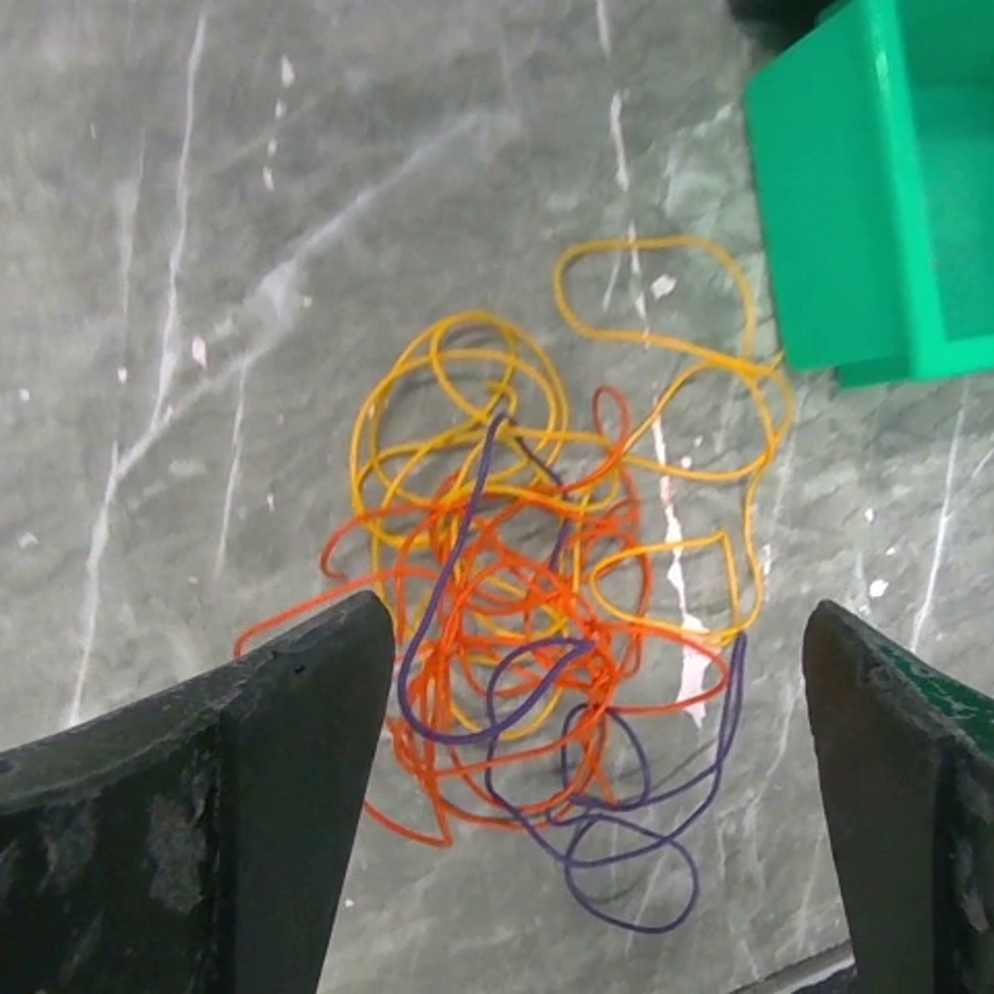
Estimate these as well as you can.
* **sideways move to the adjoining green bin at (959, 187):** right by 13.4 cm
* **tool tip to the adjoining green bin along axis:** 24.1 cm
